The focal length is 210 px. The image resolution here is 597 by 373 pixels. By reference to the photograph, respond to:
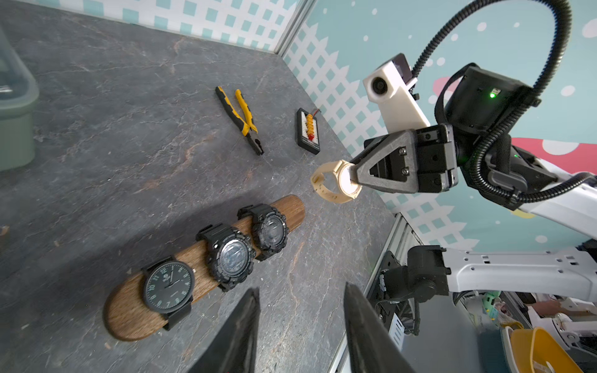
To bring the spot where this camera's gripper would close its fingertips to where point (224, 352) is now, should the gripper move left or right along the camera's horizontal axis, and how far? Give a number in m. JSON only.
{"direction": "left", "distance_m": 0.023}

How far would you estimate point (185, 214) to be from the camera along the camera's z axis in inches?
12.20

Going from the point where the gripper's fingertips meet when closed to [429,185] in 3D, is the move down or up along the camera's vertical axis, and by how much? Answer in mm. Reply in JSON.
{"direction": "up", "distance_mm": 46}

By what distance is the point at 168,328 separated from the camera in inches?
7.44

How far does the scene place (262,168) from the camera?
45.1cm

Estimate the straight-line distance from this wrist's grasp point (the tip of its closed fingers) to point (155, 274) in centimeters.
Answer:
15.7

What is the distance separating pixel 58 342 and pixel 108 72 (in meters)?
0.355

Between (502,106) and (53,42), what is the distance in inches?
24.24

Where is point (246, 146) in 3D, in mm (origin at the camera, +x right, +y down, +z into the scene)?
(-119, -70, 453)

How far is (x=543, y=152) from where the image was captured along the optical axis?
1.669 ft

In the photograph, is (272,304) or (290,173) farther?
(290,173)

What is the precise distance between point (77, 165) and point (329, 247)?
0.422 meters

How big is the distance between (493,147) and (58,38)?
2.104 ft

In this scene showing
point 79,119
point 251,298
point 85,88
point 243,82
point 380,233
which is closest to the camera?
point 251,298

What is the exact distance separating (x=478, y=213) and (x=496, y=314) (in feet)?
1.049

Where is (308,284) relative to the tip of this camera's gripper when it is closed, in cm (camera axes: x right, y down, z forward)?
(1.3, 12.5, 28.3)

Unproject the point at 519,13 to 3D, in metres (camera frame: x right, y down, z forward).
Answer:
(0.492, -0.353, 0.467)

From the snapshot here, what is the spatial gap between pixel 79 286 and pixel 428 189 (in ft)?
1.251

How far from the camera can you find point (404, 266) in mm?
464

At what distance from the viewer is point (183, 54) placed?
0.473 meters

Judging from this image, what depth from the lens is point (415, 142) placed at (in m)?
0.235

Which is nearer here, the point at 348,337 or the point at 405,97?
the point at 348,337

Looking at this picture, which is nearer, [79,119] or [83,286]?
[83,286]

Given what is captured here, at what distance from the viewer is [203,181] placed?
13.88 inches

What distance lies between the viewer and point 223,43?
595mm

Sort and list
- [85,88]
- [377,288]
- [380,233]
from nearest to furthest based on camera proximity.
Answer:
1. [85,88]
2. [377,288]
3. [380,233]

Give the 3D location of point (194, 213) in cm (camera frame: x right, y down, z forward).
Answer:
(-16.3, 4.6, 32.0)
